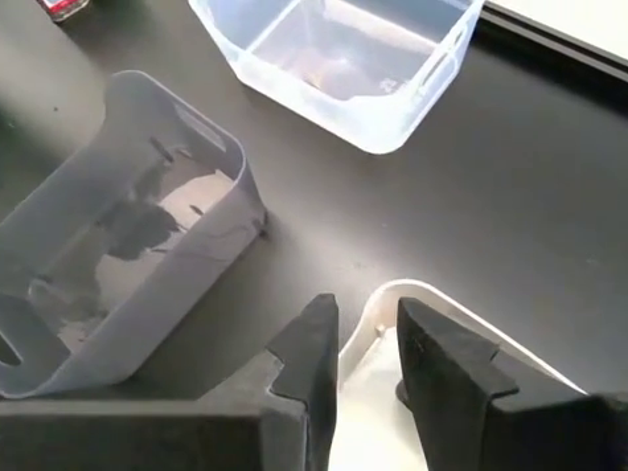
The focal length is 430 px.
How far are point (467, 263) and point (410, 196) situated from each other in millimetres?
68

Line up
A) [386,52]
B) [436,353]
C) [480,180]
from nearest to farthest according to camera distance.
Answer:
1. [436,353]
2. [480,180]
3. [386,52]

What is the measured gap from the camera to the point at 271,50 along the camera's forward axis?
408mm

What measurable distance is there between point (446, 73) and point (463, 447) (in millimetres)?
330

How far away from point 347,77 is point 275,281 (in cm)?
19.4

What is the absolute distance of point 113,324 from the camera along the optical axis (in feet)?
0.84

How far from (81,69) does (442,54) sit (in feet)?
1.19

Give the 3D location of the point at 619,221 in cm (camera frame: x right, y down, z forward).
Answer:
(22.3, -1.0, 30.5)

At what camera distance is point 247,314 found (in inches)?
12.71

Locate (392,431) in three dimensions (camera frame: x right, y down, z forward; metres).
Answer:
(0.051, 0.128, 0.276)

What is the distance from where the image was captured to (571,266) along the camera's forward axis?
0.982 feet

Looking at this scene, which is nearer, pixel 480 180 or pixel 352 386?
pixel 352 386

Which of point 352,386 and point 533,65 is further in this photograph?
point 533,65

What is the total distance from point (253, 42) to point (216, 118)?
82 millimetres

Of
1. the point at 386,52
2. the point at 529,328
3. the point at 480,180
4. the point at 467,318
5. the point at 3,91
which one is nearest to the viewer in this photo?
the point at 467,318

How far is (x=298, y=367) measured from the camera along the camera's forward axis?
0.07 m

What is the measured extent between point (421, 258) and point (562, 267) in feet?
0.33

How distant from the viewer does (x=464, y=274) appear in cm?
30.9

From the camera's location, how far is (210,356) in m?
0.32

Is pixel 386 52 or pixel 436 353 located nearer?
pixel 436 353

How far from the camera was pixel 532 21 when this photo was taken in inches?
14.22

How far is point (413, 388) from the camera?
9.1cm

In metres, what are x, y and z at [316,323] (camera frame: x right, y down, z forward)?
(0.001, 0.018, 0.087)
